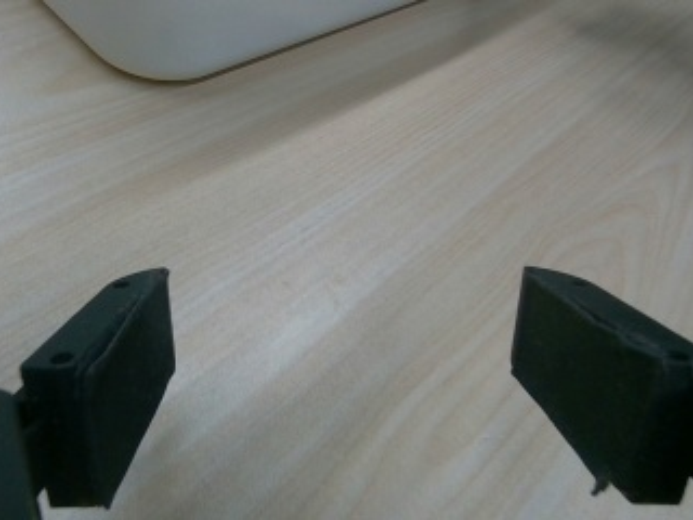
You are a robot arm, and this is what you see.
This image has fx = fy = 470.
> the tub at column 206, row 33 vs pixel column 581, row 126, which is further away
pixel column 581, row 126
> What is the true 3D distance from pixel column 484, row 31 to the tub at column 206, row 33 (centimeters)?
approximately 17.5cm
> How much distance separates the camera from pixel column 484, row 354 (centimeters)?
approximately 15.0cm
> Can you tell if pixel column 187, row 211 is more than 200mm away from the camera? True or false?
false
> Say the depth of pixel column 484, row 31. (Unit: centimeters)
approximately 27.3cm
